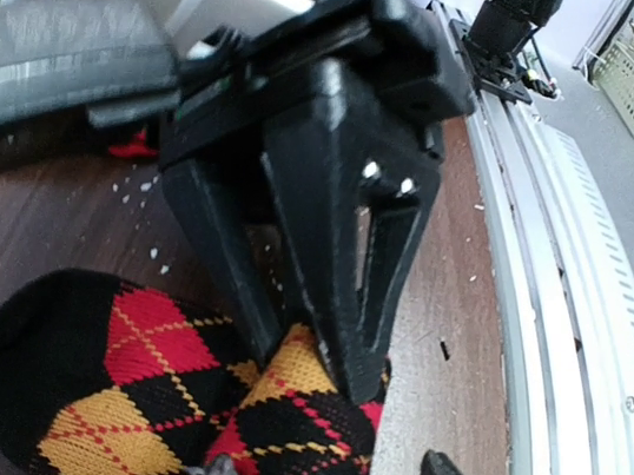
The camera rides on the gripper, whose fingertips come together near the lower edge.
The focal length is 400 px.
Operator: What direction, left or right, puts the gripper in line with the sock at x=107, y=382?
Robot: Left.
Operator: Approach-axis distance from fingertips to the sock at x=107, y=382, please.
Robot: About 20 millimeters.
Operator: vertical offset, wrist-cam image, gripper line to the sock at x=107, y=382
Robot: Up by 8 millimeters.
